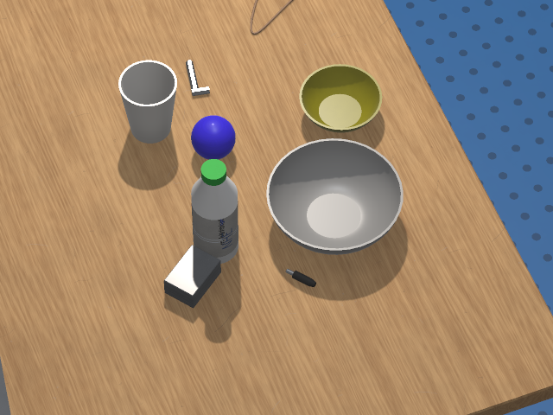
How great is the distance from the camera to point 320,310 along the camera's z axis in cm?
275.6

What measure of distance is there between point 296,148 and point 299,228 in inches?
4.00

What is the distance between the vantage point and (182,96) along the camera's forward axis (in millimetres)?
2943

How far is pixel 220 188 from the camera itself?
2687mm

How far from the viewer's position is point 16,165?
287.8 centimetres

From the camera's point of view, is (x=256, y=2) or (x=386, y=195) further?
(x=256, y=2)

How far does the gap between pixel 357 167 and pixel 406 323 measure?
0.226m

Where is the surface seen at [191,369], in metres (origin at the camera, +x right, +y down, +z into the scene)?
(-0.102, 0.194, 2.707)

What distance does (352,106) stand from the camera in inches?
115.32

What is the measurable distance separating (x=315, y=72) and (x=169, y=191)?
0.823 feet

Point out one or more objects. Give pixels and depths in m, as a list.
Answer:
- bowl (334,195): 2.849 m
- hex key (193,80): 2.947 m

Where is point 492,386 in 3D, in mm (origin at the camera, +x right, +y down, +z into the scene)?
(258, 214, 2696)

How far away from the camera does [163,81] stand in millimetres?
2875

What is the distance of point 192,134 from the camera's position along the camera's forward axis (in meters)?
2.860

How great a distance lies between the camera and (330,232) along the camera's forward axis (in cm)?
281.7

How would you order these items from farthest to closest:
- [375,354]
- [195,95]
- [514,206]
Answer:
[514,206] > [195,95] > [375,354]

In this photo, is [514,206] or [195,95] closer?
[195,95]

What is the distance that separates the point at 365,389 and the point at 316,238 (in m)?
0.221
